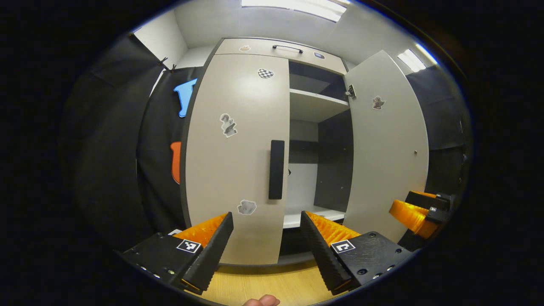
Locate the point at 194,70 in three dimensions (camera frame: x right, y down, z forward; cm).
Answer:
(-50.7, -62.7, 62.1)

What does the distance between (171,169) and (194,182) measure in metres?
0.434

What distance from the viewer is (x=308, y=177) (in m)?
0.632

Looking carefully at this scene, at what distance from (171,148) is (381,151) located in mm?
844

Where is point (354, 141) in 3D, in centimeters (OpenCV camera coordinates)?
(26.5, -4.7, 37.1)

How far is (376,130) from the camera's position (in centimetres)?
28.1

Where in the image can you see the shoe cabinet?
[272,42]

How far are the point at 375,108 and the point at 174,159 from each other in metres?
0.843

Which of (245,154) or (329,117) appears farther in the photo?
(329,117)

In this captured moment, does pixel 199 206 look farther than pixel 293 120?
No

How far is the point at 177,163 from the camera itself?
22.12 inches

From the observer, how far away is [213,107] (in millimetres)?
282

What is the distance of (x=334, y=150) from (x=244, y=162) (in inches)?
14.68

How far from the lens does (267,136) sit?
12.11 inches

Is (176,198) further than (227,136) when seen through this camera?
Yes

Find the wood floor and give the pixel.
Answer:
[263, 282]

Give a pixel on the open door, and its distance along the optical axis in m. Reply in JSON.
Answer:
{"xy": [387, 147], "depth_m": 0.246}

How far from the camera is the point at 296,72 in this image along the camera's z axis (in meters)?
0.403

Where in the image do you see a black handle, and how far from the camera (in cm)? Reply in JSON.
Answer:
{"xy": [276, 169], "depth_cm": 27.8}

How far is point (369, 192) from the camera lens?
0.297 m

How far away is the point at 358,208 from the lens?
1.068ft
